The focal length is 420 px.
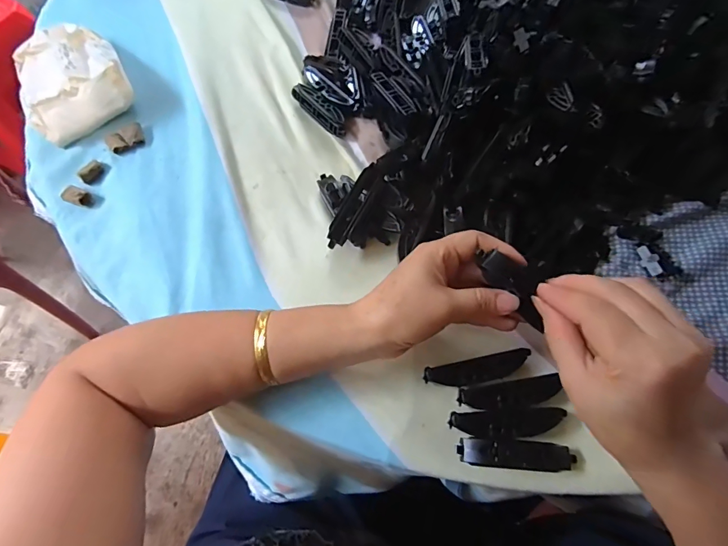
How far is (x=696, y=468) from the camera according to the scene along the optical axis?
0.748ft

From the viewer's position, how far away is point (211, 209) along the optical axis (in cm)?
40.0

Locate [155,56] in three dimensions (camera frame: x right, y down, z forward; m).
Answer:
(-0.248, -0.258, 0.501)

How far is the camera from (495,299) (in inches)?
11.04

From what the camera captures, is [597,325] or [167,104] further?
[167,104]

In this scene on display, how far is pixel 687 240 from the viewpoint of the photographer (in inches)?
14.35

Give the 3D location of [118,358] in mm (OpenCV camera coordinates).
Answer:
(-166, 58, 284)

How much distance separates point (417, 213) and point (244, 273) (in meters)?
0.16

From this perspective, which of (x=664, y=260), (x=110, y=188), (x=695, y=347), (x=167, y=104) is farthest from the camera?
(x=167, y=104)

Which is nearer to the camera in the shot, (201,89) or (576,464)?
(576,464)

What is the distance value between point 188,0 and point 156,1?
1.87 inches

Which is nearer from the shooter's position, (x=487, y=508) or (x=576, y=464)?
(x=576, y=464)

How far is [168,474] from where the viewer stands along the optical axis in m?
1.07

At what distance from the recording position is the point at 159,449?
110.0 centimetres

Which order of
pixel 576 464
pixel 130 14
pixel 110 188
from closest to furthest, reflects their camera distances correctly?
pixel 576 464 < pixel 110 188 < pixel 130 14

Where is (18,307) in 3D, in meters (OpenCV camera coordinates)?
(-1.125, 0.113, 1.370)

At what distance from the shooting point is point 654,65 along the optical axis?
1.153 feet

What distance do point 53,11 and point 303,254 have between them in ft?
1.71

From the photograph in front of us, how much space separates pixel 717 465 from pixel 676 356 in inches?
3.37

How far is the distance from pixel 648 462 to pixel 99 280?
433mm

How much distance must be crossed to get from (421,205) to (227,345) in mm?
191

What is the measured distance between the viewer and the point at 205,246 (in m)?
0.38

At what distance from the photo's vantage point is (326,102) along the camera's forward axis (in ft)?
1.41
